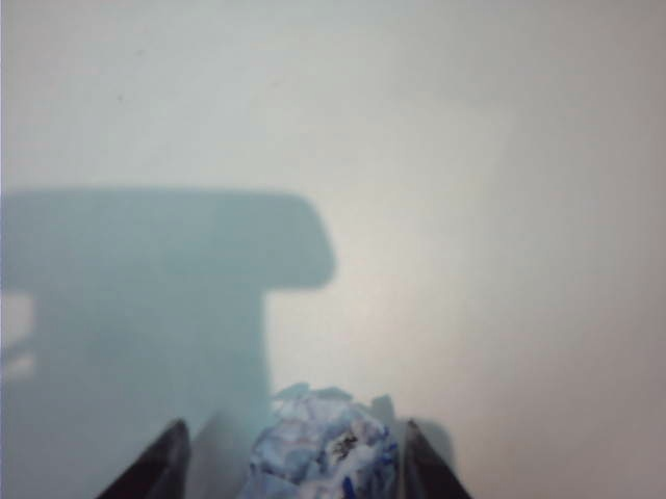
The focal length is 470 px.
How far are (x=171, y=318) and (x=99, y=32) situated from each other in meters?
0.075

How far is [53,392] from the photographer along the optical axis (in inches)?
4.53

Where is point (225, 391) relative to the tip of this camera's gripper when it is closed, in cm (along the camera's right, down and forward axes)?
(-2.0, -0.2, 2.4)

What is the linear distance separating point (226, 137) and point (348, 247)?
0.043 meters

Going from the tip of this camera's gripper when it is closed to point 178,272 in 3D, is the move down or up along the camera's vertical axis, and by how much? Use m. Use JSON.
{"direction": "up", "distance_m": 0.032}

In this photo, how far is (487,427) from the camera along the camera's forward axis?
0.126 metres

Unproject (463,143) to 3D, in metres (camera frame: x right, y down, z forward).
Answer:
(0.033, -0.029, 0.129)

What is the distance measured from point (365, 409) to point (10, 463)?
87 mm

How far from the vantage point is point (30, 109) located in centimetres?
11.8

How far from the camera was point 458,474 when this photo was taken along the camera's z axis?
124mm

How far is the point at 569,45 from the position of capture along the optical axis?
134 mm

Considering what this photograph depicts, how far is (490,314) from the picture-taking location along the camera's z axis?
12.7cm

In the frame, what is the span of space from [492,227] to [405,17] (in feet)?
0.203

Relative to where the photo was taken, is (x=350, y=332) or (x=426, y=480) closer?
(x=426, y=480)

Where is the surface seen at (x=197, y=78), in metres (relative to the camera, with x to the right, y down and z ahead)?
(-0.037, -0.044, 0.122)

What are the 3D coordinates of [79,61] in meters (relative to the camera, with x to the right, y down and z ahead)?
(-0.066, -0.048, 0.119)

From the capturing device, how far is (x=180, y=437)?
0.089m

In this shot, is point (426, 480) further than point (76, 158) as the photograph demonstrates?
No

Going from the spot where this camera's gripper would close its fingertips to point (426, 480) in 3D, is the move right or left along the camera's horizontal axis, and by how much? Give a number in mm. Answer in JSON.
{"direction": "right", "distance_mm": 23}

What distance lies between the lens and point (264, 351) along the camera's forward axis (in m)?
0.121

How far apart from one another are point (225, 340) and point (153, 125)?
0.058 meters

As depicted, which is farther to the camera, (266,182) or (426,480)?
(266,182)

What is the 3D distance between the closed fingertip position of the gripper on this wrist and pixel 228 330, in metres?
0.036

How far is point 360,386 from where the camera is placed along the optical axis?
123 millimetres

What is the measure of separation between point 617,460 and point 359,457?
3.02 inches
